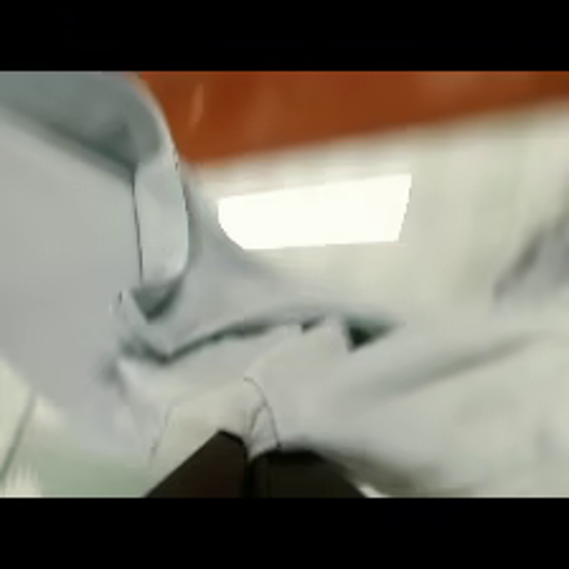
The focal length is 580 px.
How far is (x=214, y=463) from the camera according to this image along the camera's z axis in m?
0.149

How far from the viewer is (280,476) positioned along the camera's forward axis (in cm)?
14.4
